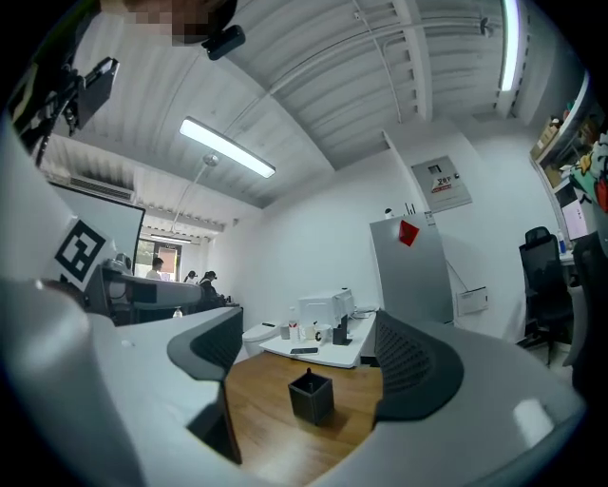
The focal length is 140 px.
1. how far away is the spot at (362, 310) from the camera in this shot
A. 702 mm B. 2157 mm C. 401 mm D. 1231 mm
D
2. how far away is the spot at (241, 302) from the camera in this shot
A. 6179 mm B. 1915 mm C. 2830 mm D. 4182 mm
C
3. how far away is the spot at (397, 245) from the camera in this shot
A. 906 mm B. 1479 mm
A
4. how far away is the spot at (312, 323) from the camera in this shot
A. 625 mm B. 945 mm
B
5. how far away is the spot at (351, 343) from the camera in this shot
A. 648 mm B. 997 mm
A
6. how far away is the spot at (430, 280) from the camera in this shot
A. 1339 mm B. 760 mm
B
